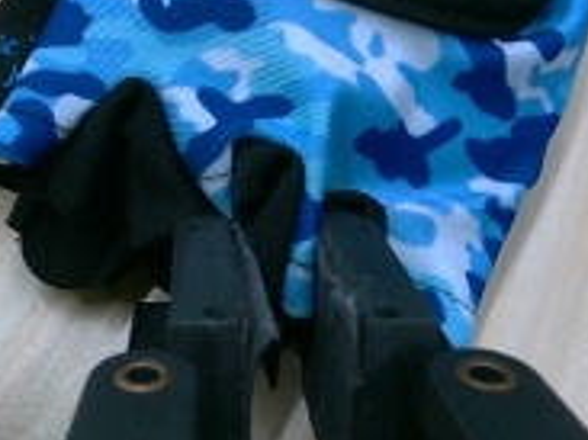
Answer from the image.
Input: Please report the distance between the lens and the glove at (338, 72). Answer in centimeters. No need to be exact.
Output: Close to 9 centimetres.
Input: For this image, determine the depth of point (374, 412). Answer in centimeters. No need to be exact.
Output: It's 7 centimetres away.
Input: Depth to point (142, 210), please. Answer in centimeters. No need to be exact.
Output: The depth is 9 centimetres.
